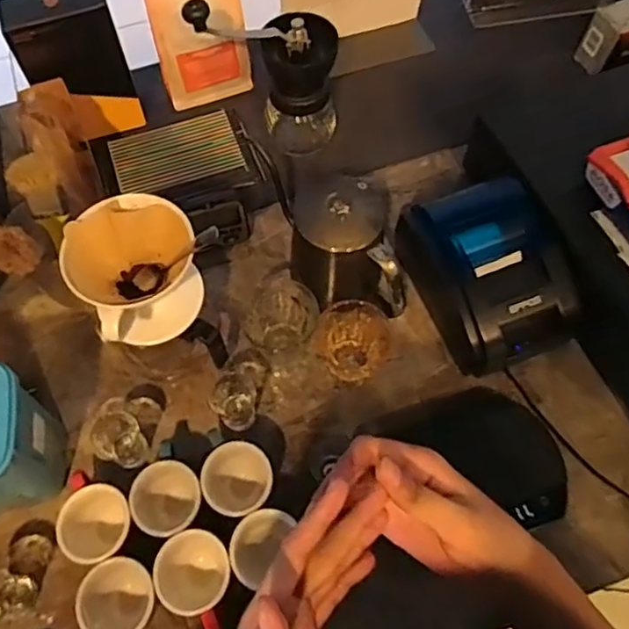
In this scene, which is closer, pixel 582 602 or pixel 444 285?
pixel 582 602

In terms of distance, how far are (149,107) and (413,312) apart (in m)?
0.47

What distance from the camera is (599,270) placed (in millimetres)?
615

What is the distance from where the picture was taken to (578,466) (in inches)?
24.22

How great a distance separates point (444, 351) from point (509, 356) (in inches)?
2.73

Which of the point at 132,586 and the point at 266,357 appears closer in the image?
the point at 132,586

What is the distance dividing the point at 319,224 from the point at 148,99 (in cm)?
40.4

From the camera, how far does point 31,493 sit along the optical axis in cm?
58.7

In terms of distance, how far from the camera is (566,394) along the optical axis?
650 mm

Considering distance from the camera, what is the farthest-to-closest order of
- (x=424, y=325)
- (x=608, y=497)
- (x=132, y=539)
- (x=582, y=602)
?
(x=424, y=325), (x=608, y=497), (x=132, y=539), (x=582, y=602)

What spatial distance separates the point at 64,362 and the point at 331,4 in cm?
70.7

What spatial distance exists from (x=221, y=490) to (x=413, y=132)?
63.7 centimetres

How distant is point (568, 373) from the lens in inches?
25.76

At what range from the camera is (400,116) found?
3.150 ft

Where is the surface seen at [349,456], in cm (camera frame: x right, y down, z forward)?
(2.0, 8.7, 39.5)

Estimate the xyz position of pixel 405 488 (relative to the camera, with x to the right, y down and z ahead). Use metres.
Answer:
(0.052, 0.101, 0.378)

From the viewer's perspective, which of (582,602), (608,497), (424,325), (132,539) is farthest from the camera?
(424,325)

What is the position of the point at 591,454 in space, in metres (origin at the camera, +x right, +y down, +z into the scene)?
(0.268, 0.134, 0.634)

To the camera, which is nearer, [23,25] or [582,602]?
[582,602]

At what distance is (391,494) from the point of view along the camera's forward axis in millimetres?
377

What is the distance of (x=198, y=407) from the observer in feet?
2.12

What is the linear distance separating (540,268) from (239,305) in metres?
0.32

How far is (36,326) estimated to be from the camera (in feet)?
2.20
